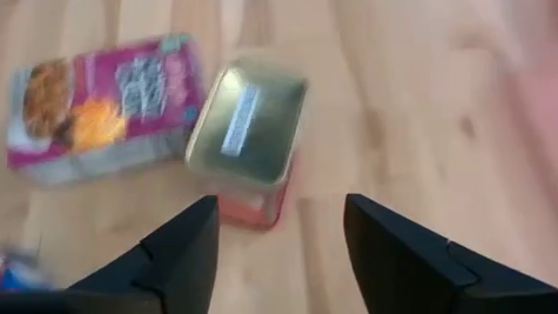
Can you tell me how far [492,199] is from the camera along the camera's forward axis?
0.846 ft

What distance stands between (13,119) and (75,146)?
1.86 inches

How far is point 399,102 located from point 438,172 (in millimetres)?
58

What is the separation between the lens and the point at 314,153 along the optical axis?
0.27m

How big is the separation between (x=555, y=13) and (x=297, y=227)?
28.5 centimetres

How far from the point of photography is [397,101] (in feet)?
0.94

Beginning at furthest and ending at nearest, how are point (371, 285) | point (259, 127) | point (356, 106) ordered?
point (356, 106)
point (259, 127)
point (371, 285)

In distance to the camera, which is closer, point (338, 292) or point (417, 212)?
point (338, 292)

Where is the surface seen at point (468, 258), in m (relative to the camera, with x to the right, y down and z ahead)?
(0.034, 0.018, 0.071)

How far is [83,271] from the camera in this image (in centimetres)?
22.8

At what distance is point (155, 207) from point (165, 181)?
0.02 metres

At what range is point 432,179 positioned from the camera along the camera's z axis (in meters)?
0.26

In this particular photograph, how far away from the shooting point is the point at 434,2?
330mm

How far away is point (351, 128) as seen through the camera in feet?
0.91

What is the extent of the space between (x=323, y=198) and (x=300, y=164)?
2.8 cm

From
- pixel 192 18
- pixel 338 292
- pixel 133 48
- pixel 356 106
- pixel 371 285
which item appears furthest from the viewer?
pixel 192 18

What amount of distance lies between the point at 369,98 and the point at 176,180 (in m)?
0.15

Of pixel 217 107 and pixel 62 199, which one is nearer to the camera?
pixel 217 107

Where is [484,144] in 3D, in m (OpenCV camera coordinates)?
(0.143, -0.009, 0.275)

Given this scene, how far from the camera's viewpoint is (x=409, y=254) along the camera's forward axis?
2.90 inches

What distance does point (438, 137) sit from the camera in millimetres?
276

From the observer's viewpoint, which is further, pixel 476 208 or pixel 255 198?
pixel 476 208

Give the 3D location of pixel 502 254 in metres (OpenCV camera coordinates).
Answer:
(0.137, 0.060, 0.243)
